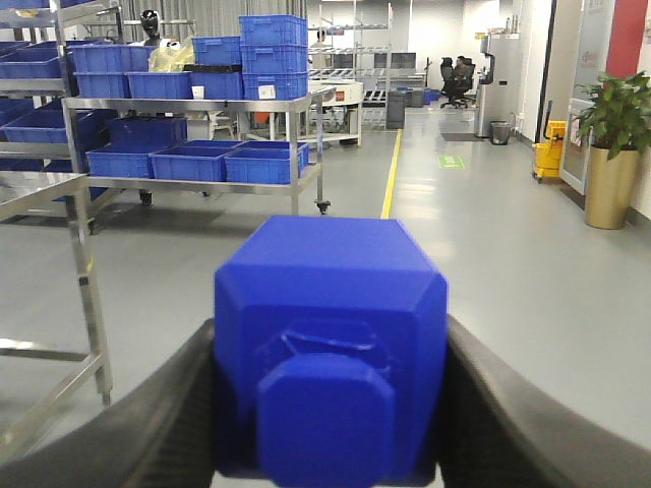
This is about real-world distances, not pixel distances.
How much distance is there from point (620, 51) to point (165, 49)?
300.3cm

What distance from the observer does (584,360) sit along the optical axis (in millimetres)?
1934

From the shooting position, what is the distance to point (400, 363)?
0.294 feet

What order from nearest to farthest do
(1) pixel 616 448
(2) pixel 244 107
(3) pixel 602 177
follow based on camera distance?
(1) pixel 616 448, (2) pixel 244 107, (3) pixel 602 177

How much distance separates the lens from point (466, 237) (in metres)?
3.270

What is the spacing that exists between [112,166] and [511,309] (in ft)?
8.140

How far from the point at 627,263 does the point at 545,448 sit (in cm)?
321.7

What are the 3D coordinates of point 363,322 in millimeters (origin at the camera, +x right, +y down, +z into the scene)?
(6, 17, 89)

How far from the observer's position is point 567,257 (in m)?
2.922

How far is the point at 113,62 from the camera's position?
302.0 centimetres

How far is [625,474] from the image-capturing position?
61 mm

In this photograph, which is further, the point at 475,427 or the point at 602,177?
the point at 602,177

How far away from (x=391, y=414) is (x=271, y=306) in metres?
0.028

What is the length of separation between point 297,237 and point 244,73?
3033 millimetres

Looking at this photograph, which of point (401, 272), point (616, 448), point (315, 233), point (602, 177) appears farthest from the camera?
point (602, 177)

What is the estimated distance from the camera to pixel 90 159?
10.506 ft

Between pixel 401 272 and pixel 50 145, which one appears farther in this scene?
pixel 50 145

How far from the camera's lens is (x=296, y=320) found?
9.1 centimetres

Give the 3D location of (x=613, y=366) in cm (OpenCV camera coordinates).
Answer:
(106.5, 51.6, 189.7)

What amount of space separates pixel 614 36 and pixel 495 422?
409.6 centimetres

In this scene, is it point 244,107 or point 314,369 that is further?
point 244,107

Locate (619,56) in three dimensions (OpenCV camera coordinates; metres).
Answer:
(1.993, -1.177, 3.469)

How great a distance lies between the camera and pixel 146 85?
9.872 feet
